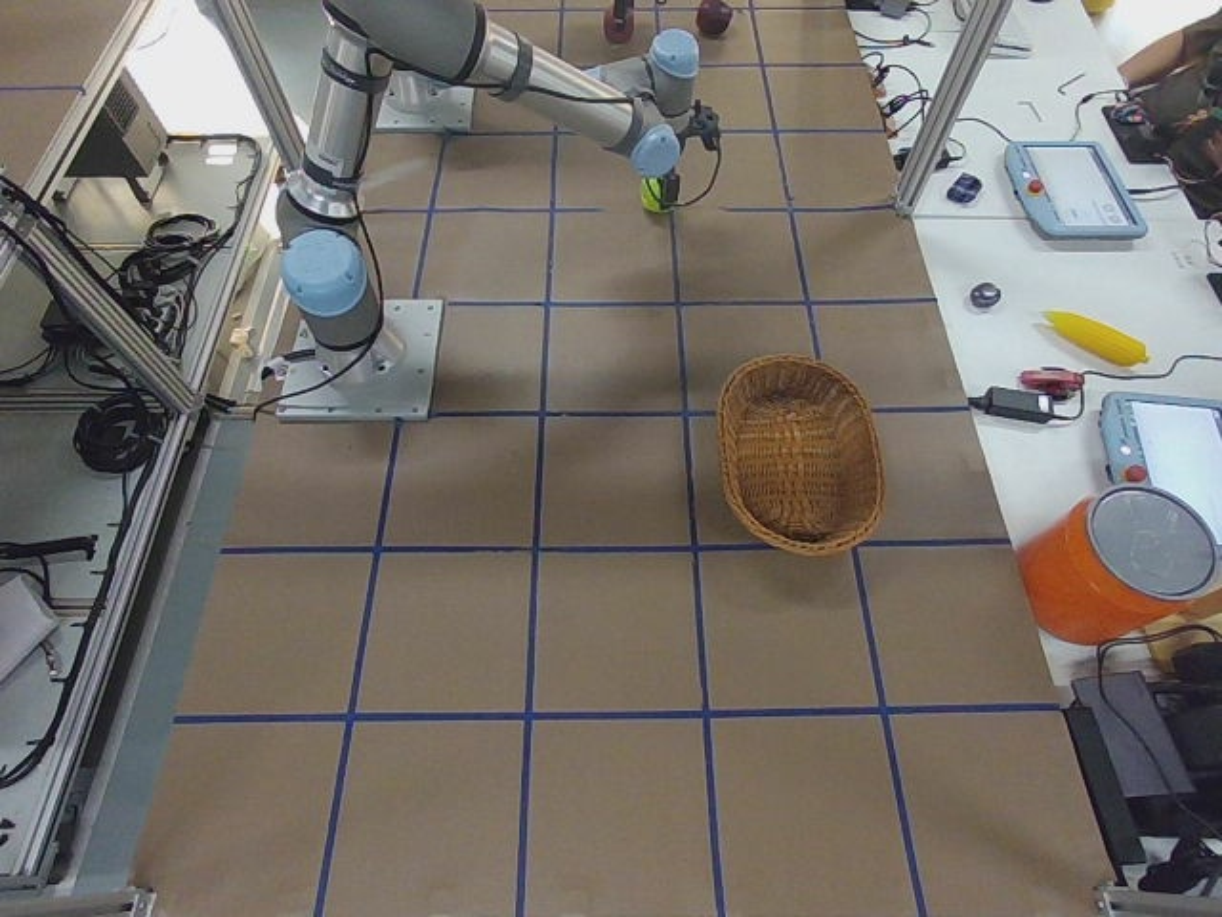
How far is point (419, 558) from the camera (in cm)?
105.6
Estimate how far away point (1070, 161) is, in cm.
156.3
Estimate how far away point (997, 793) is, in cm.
89.1
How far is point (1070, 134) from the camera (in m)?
1.63
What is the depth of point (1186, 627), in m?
1.05
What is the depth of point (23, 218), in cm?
141.6
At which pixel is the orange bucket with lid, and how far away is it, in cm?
(1096, 564), 92.0 cm
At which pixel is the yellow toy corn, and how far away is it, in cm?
(1091, 335), 130.6 cm
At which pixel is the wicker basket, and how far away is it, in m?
(812, 484), 1.094 m
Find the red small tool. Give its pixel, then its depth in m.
(1045, 381), 1.282 m
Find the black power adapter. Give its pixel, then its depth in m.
(1028, 405), 1.256 m
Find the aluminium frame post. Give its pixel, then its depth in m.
(905, 201), 1.377 m
